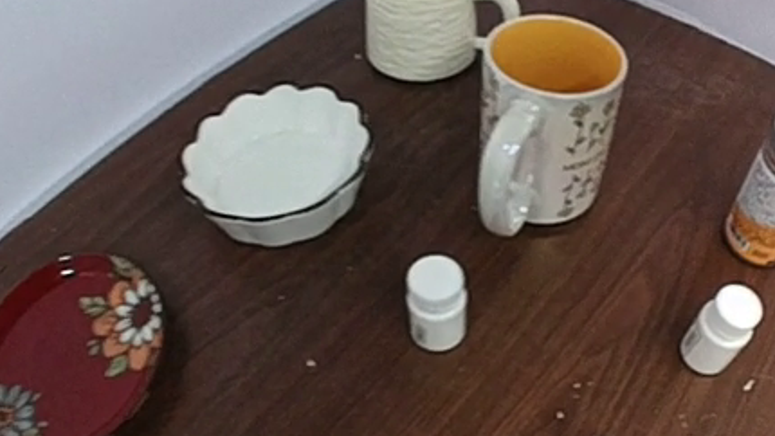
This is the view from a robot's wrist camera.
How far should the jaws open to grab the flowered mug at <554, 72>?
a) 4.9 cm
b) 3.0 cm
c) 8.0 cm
c
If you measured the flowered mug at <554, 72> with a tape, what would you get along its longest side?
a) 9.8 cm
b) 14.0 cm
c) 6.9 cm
b
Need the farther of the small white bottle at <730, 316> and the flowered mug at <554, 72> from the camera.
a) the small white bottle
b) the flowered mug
b
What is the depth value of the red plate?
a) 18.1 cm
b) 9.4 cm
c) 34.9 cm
c
